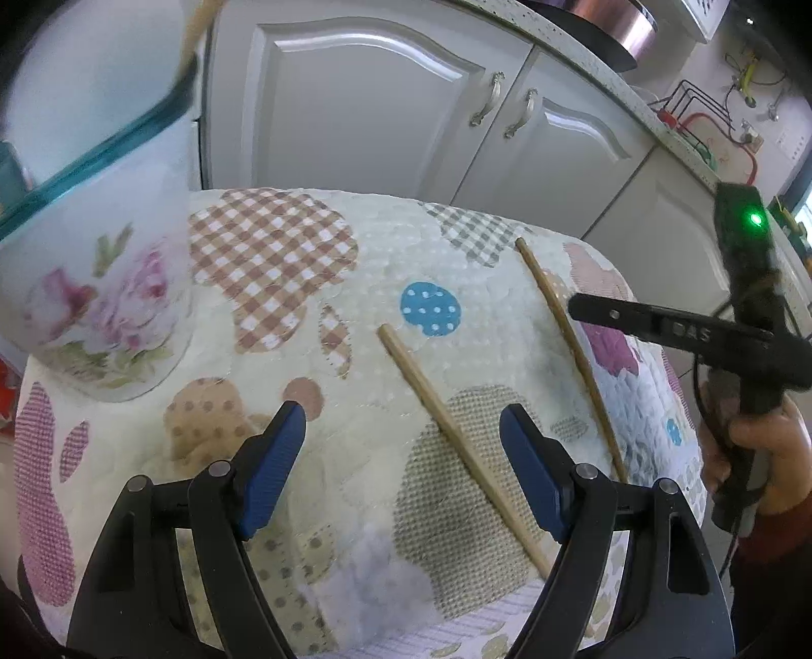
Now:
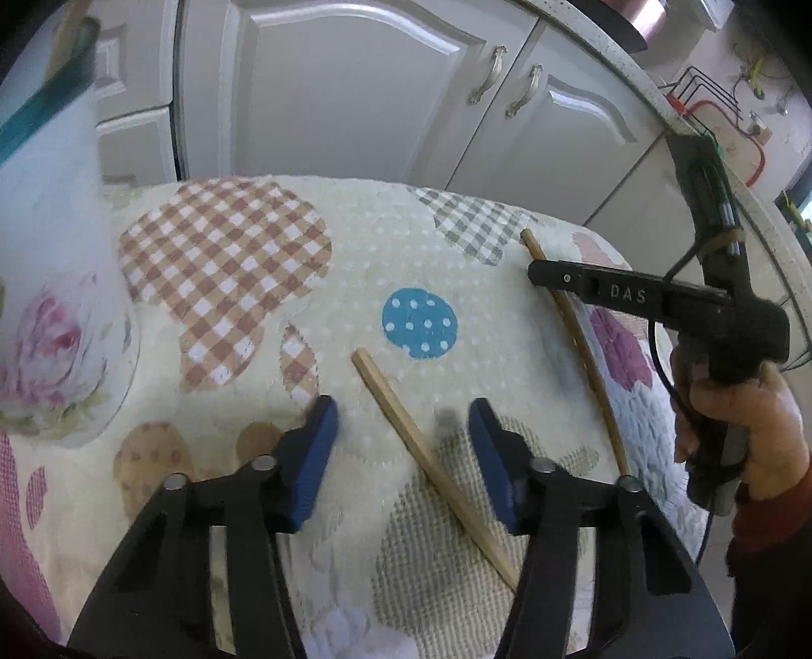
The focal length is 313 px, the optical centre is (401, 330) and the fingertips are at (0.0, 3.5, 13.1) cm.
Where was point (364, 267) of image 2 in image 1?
[384, 264]
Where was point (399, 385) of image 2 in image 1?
[415, 354]
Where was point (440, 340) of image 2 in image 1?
[447, 323]
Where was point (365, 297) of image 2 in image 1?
[386, 287]
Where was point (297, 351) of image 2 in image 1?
[333, 325]
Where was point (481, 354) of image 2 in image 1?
[481, 335]
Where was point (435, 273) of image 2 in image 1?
[443, 272]
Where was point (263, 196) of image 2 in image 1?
[299, 205]
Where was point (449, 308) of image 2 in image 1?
[454, 299]
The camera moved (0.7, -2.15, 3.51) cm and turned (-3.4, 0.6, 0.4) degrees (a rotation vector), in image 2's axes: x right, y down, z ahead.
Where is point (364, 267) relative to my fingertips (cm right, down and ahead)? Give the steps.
Match in image 1: (384, 264)
Lens distortion: small
Without the rotation = (384, 264) rotated by (3.4, -0.6, -0.4) degrees = (380, 244)
Shift in y = 244 - 267 = -23 px
Pixels from centre = 244 - 330 = -86 px
Depth = (focal length * move down - pixels from centre * move ahead) / shift = (313 * (-2.15) - (-86) * 3.51) / (-23) = (-672.95 - (-301.86)) / (-23) = -371.09 / (-23) = 16.1 cm
Right of the camera = (x - centre x) * depth / focal length = (364 - 401) * 16.1 / 313 = -1.9 cm
Down from the camera = (y - centre y) * depth / focal length = (267 - 330) * 16.1 / 313 = -3.2 cm
Offset = (right, down, depth) - fingertips = (-1.9, -3.2, 16.1) - (0.0, 3.5, 13.1) = (-1.9, -6.7, 3.0) cm
Is that point where the fingertips would close? no
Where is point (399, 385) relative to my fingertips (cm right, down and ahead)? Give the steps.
Match in image 1: (415, 354)
Lens distortion: small
Without the rotation = (415, 354) rotated by (3.4, -0.6, -0.4) degrees = (412, 335)
Shift in y = 335 - 385 = -50 px
Pixels from centre = 335 - 330 = 5 px
Depth = (focal length * move down - pixels from centre * move ahead) / shift = (313 * (-2.15) - 5 * 3.51) / (-50) = (-672.95 - 17.55) / (-50) = -690.5 / (-50) = 13.8 cm
Right of the camera = (x - centre x) * depth / focal length = (399 - 401) * 13.8 / 313 = -0.1 cm
Down from the camera = (y - centre y) * depth / focal length = (385 - 330) * 13.8 / 313 = 2.4 cm
Offset = (right, down, depth) - fingertips = (-0.1, 2.4, 13.8) - (0.0, 3.5, 13.1) = (-0.1, -1.1, 0.7) cm
Is that point where the fingertips would close? maybe
